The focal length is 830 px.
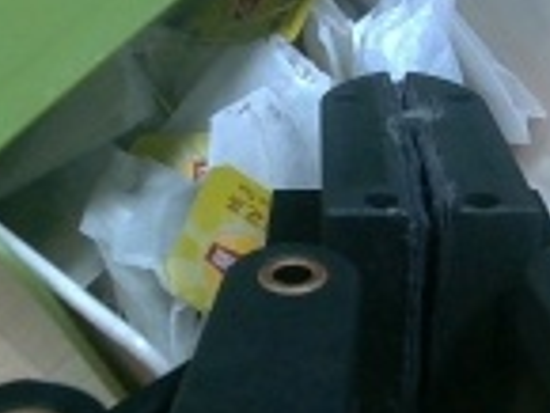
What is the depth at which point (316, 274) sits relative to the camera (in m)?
0.07

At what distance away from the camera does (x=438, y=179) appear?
87 mm

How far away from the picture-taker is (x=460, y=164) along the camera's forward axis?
8.9cm

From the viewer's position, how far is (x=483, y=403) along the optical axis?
87 mm

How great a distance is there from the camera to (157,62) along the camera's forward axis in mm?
198

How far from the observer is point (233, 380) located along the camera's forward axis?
6.3cm

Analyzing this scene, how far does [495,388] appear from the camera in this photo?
86 millimetres

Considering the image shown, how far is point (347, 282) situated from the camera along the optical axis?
7.4 centimetres
